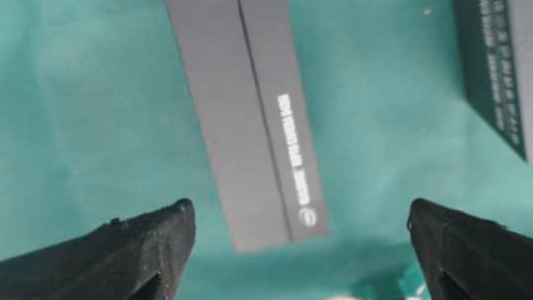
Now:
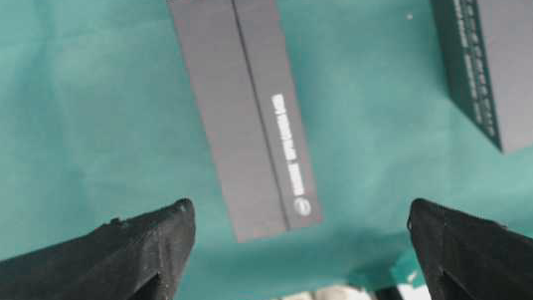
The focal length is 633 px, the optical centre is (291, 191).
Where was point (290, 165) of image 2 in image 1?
[296, 173]
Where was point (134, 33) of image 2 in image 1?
[127, 23]
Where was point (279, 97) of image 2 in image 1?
[285, 97]
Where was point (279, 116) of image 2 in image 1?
[285, 118]
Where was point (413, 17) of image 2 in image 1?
[431, 12]
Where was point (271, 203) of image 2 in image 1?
[274, 214]
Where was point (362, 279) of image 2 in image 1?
[368, 291]
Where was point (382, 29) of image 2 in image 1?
[397, 24]
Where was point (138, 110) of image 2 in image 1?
[130, 106]
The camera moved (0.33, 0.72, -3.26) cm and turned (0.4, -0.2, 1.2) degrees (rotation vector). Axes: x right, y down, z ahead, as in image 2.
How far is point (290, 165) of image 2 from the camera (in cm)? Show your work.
Same point in image 1: (296, 173)
Lens distortion: small
With the camera's turn undone = (296, 173) rotated by (-0.4, 0.2, -1.2) degrees = (298, 177)
Parallax in y = 177 - 165 = 12 px
Pixels from centre = 177 - 191 = -14 px
Depth = (focal length * move down - pixels from centre * move ahead) / parallax = (633 * 0.72 - (-14) * (-3.26)) / 12 = (455.76 - 45.64) / 12 = 410.12 / 12 = 34.2 cm
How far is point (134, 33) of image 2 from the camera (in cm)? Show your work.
Same point in image 1: (127, 23)
Lens distortion: small
With the camera's turn undone = (127, 23) rotated by (-0.4, 0.2, -1.2) degrees = (126, 31)
Parallax in x = 126 - 134 = -8 px, too small to triangulate
Depth by eye ≈ 39.2 cm
